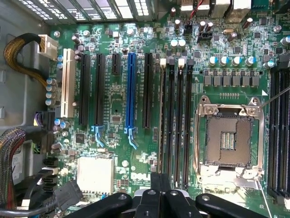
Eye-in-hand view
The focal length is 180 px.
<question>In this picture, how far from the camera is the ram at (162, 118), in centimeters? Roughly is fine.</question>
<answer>22</answer>
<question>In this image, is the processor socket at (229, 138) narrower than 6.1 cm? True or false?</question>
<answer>false</answer>
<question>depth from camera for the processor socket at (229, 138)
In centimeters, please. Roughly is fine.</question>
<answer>21</answer>
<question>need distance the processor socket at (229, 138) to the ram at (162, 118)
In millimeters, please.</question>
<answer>81</answer>
